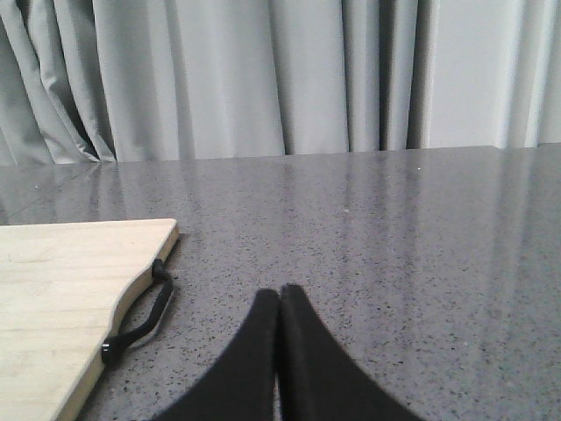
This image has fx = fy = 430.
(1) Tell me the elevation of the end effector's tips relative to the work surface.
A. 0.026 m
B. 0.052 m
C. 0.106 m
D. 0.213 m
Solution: C
